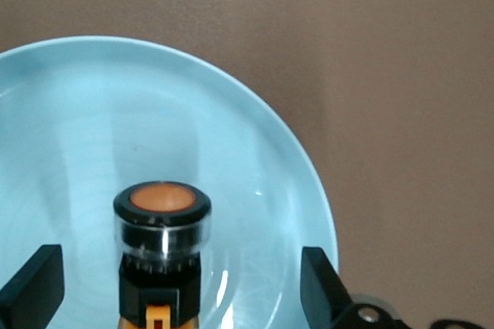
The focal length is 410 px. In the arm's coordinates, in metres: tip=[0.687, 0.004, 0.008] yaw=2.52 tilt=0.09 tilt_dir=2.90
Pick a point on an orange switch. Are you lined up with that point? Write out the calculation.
Orange switch: at (163, 249)
Spot straight below the gripper: (182, 268)
Gap right in the picture ≈ -0.006 m
Gap up in the picture ≈ 0.020 m
Picture right, in the arm's axes = (cos(yaw), sin(yaw)) = (cos(2.52), sin(2.52)) = (-0.813, 0.582)
Picture up, in the arm's axes = (-sin(yaw), cos(yaw)) = (-0.582, -0.813)
Move = gap right * picture right + gap up * picture up = -0.006 * (-0.813, 0.582) + 0.020 * (-0.582, -0.813) = (-0.007, -0.020) m
Target = tip + move = (0.687, 0.004) + (-0.007, -0.020) = (0.680, -0.016) m
Length of the move = sqrt((-0.007)^2 + (-0.020)^2) = 0.021 m
Lined up (within 0.02 m)? 0.021 >= 0.02, so no
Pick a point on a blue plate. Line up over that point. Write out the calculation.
Blue plate: at (27, 132)
Spot straight below the gripper: (182, 268)
Gap right in the picture ≈ -0.060 m
Gap up in the picture ≈ 0.057 m
Picture right, in the arm's axes = (cos(yaw), sin(yaw)) = (cos(2.52), sin(2.52)) = (-0.813, 0.582)
Picture up, in the arm's axes = (-sin(yaw), cos(yaw)) = (-0.582, -0.813)
Move = gap right * picture right + gap up * picture up = -0.060 * (-0.813, 0.582) + 0.057 * (-0.582, -0.813) = (0.016, -0.081) m
Target = tip + move = (0.687, 0.004) + (0.016, -0.081) = (0.703, -0.077) m
Length of the move = sqrt(0.016^2 + (-0.081)^2) = 0.083 m
Lined up to begin with (within 0.02 m)? 0.083 >= 0.02, so no
